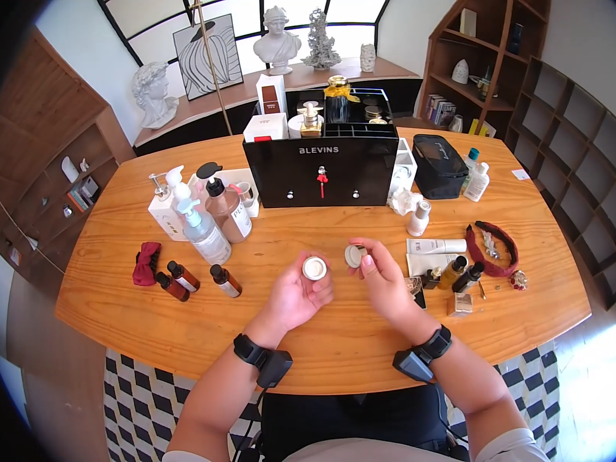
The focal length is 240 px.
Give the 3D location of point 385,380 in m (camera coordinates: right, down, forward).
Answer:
(0.124, 0.255, 0.329)

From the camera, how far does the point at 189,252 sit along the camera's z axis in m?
0.533

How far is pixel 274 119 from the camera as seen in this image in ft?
1.403

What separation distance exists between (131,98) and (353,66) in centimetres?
203.6

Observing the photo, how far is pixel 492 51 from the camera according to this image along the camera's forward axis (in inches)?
44.38

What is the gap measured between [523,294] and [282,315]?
0.529 meters

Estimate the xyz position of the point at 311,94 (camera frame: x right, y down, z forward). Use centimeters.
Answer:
(0.1, -34.9, 53.9)

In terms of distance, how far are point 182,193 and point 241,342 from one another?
0.303 metres

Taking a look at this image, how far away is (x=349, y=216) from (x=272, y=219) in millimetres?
183

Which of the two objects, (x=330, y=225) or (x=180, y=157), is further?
(x=180, y=157)

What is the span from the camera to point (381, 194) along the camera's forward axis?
577mm

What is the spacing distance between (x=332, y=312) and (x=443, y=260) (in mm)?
243

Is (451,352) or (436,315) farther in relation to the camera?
(436,315)

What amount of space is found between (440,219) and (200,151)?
0.807 meters

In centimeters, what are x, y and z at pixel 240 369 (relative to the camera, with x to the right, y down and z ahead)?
(-11.0, 21.3, 31.3)

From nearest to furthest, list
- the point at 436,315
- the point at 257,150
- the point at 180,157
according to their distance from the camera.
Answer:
the point at 436,315
the point at 257,150
the point at 180,157

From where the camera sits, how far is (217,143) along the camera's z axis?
0.796 metres

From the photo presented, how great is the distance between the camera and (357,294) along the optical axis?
1.425 ft

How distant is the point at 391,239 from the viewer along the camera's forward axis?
495 millimetres

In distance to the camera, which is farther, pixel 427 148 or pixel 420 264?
pixel 427 148

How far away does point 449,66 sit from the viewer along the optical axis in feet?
5.212

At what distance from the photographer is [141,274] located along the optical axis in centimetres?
45.9

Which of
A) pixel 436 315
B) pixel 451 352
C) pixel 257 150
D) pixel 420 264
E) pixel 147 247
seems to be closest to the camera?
pixel 451 352
